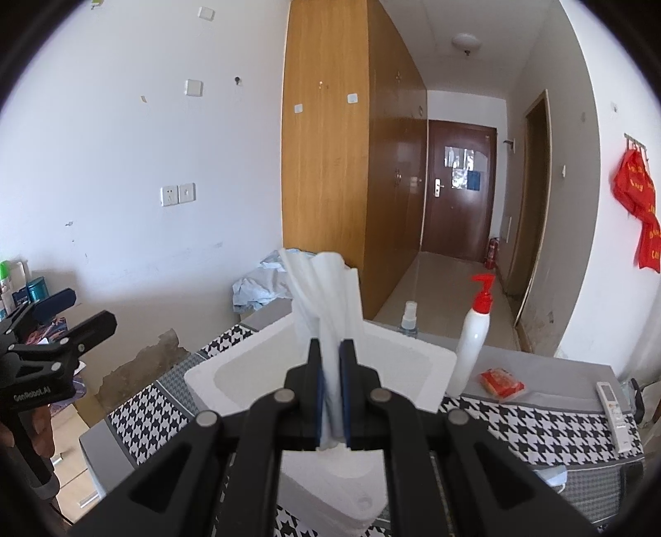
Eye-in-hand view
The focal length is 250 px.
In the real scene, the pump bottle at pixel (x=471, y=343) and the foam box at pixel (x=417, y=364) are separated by 0.15m, point to point.
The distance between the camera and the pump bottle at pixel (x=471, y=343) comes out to 0.31m.
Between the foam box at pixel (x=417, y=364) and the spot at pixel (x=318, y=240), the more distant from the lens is the spot at pixel (x=318, y=240).
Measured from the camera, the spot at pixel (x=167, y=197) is 0.89m away.
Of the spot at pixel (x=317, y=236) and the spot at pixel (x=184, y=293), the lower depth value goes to the spot at pixel (x=184, y=293).
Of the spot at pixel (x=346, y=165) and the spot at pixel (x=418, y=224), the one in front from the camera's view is the spot at pixel (x=346, y=165).
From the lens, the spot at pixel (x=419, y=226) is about 3.28m away.
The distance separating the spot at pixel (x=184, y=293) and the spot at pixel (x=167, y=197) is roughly 0.46m.
